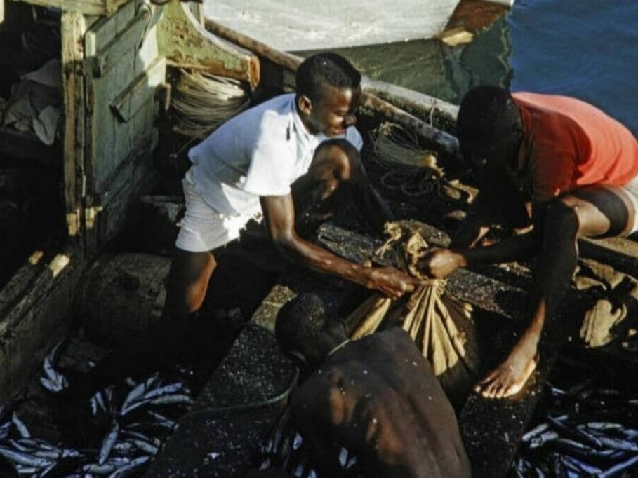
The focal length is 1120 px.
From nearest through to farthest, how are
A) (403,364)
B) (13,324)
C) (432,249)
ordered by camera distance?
(403,364) < (432,249) < (13,324)

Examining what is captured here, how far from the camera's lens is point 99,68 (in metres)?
7.90

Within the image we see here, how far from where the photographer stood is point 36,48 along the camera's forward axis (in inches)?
383

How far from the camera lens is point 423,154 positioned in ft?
28.7

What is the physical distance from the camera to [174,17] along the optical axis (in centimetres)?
909

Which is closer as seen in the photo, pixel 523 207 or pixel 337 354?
pixel 337 354

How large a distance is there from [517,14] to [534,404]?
13584mm

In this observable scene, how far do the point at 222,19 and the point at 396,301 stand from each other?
779cm

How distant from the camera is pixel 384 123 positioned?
9.18 meters

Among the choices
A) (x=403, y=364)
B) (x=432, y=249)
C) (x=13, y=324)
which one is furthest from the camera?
(x=13, y=324)

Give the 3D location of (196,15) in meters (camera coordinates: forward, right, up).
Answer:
(9.52, -1.03, 1.90)

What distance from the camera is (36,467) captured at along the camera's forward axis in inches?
294

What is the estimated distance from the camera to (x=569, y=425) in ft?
23.3

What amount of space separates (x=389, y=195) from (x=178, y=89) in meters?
2.09

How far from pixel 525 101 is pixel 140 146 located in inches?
137

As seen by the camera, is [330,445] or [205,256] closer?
[330,445]

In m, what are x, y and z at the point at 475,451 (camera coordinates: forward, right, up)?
(6.33, 0.88, -1.20)

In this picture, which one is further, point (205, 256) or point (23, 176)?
point (23, 176)

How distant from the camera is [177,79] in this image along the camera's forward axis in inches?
372

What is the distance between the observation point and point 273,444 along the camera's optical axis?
21.6 ft

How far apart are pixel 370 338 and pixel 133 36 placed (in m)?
3.72

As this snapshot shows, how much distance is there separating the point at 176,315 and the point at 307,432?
2246 mm

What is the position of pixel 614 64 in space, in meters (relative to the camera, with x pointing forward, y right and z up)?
(18.38, 4.84, 2.87)
